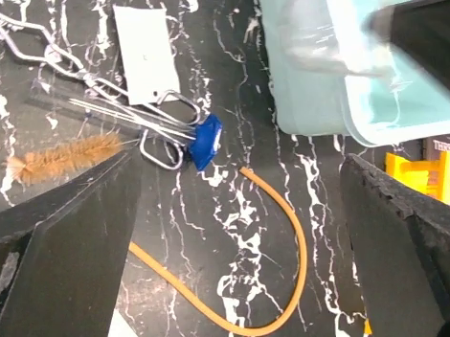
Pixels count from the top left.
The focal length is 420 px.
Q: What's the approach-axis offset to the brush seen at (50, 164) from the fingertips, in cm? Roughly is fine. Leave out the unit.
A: 10
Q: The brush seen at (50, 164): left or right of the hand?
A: left
